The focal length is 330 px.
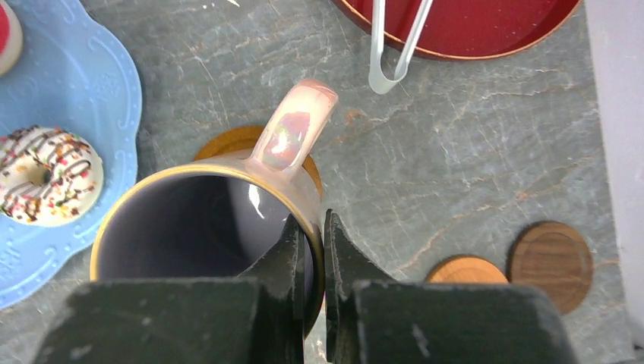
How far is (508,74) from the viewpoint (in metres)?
0.315

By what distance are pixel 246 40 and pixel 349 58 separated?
0.090 metres

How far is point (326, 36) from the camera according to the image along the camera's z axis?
288mm

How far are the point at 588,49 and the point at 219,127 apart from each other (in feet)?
1.221

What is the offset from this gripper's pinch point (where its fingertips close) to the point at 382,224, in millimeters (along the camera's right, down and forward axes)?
(56, 19, 139)

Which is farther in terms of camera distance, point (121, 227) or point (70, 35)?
point (70, 35)

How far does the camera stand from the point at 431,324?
0.032m

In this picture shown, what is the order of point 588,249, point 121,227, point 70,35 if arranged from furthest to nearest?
point 588,249 > point 70,35 > point 121,227

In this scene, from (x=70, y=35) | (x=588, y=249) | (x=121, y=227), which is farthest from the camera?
(x=588, y=249)

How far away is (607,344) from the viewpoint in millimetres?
322

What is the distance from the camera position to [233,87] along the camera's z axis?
27.3 cm

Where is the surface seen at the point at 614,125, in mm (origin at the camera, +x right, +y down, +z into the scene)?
(306, -60, 339)

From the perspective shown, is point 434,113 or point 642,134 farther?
point 642,134

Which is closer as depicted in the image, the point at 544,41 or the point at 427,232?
the point at 427,232

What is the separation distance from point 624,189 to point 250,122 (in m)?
0.382

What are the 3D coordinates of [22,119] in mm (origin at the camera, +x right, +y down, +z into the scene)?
(-223, -48, 244)

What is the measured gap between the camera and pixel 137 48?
0.262 m

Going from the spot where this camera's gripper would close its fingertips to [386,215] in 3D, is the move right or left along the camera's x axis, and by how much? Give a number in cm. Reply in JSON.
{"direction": "right", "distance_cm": 6.0}

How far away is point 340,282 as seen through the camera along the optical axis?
0.073 m

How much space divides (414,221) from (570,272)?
0.164 meters

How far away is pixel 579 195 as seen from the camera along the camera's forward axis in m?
0.322

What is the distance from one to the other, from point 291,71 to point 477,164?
19.0 cm

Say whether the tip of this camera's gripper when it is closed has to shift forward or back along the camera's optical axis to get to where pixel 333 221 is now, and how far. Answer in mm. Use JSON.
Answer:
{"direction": "back", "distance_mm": 19}

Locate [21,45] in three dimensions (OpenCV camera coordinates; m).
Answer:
(-0.219, -0.101, 0.239)

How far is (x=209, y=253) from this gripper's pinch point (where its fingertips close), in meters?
0.065

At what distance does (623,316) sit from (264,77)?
1.367ft

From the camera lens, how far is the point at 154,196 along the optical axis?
12.8cm
